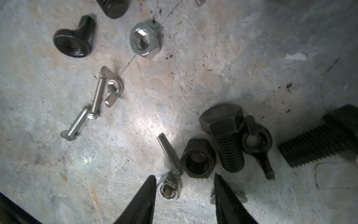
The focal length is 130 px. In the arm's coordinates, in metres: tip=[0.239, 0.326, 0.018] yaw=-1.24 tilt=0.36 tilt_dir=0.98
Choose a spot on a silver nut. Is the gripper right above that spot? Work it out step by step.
Silver nut: at (169, 191)
Going straight down, the gripper lands at: (184, 173)
Gap right in the picture ≈ -0.012 m
Gap up in the picture ≈ -0.015 m
Picture right, in the arm's axes = (cos(yaw), sin(yaw)) = (cos(-1.24), sin(-1.24)) = (0.325, -0.946)
Picture up, in the arm's axes = (-sin(yaw), cos(yaw)) = (0.946, 0.325)
Move = gap right × picture right + gap up × picture up = -0.012 × (0.325, -0.946) + (-0.015) × (0.946, 0.325) = (-0.018, 0.006) m
New position = tip + move = (0.239, 0.326) + (-0.018, 0.006) = (0.221, 0.332) m
Distance to move = √((-0.018)² + 0.006²) = 0.019 m
Lined up (within 0.02 m)? 0.019 < 0.02, so yes
